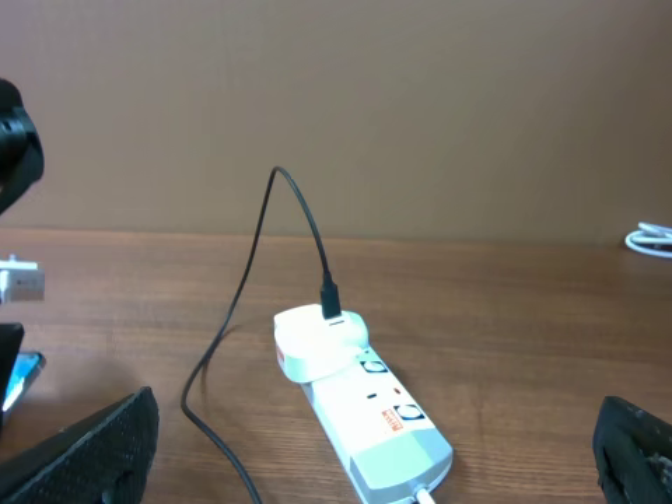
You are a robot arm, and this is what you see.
### Need depth of the spot at pixel column 115, row 394 from the camera. Answer in cm.
37.7 cm

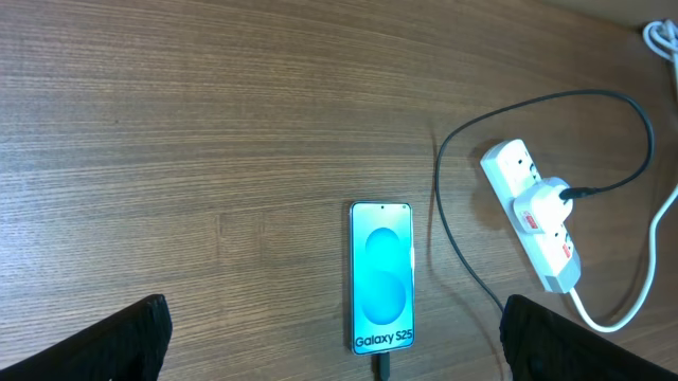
### Need depth of the spot at pixel column 340, row 128 from the camera. Answer in cm.
34.5 cm

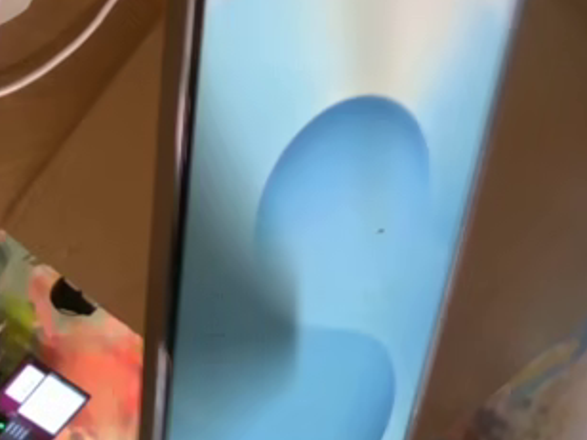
### Need depth of the spot at pixel column 31, row 397 from the camera. Answer in cm.
236.8 cm

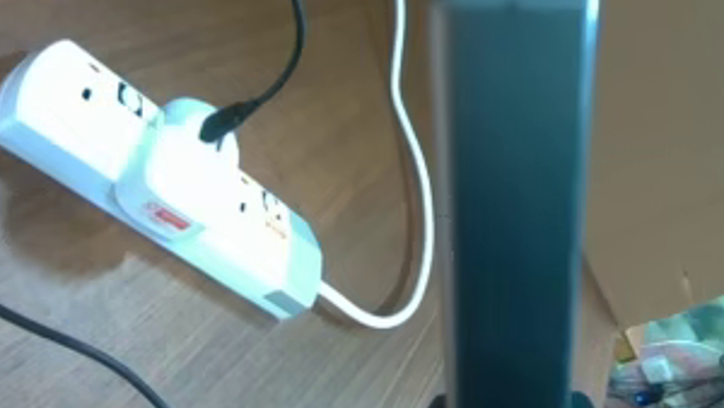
### Need depth of the spot at pixel column 71, row 254 from the camera. Answer in cm.
40.8 cm

